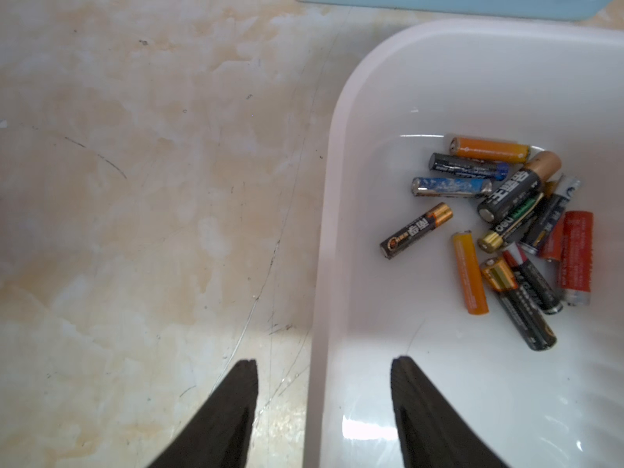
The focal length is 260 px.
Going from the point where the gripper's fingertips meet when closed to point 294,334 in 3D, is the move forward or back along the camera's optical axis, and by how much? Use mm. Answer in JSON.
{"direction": "forward", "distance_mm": 59}

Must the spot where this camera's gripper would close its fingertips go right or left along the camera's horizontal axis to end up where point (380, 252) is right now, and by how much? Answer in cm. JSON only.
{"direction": "right", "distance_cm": 3.7}

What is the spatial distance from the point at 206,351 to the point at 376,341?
9.9 cm

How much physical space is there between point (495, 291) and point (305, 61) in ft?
0.577

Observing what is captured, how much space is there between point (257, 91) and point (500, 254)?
174 millimetres

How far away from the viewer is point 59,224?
166 millimetres

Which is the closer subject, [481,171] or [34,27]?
[481,171]

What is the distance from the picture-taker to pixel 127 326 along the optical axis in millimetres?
159

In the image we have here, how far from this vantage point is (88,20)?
177 millimetres

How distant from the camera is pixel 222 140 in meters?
0.166

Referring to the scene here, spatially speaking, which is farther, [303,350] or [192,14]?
[192,14]

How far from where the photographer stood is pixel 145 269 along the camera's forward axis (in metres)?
0.161

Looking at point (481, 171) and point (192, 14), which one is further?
point (192, 14)

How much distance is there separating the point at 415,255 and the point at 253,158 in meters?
0.113

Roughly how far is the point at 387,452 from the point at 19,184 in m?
0.267

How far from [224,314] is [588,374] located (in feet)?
0.698

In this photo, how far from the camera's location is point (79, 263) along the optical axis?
16.4 cm

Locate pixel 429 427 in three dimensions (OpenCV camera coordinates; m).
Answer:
(0.029, 0.045, 0.065)

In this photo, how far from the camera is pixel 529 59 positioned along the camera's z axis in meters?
0.109

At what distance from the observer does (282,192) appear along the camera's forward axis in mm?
162

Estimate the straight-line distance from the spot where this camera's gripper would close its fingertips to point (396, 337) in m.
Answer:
0.072

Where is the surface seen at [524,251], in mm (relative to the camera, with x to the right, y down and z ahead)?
(122, 9, 146)

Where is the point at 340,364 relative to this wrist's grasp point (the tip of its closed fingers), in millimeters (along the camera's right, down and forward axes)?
(12, 20, 55)

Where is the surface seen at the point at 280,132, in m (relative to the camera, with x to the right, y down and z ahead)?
(-0.019, -0.060, 0.165)

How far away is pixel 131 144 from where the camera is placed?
0.552 feet
